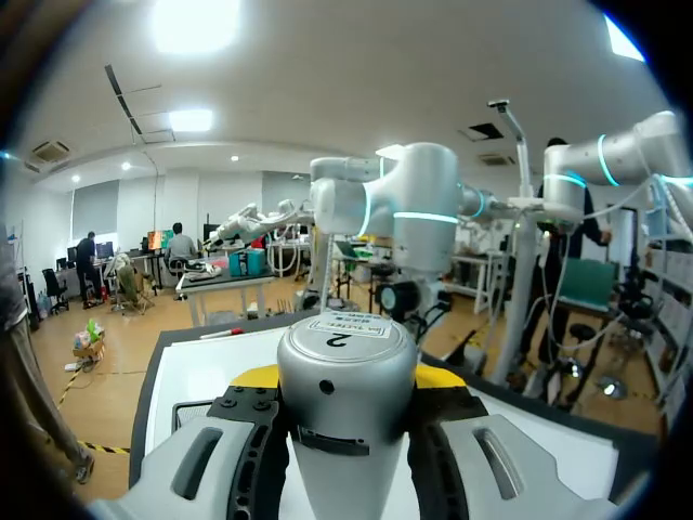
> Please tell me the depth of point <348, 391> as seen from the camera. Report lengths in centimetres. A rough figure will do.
I'd say 6 centimetres.
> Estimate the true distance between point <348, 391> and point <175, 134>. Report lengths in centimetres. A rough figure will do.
It's about 407 centimetres.
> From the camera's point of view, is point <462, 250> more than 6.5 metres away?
no
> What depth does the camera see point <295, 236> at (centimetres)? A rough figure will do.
Point <295, 236> sits about 457 centimetres away.
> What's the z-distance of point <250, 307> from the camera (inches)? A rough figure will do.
It's 107 inches away.
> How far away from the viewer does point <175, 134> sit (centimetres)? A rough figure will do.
227 centimetres.
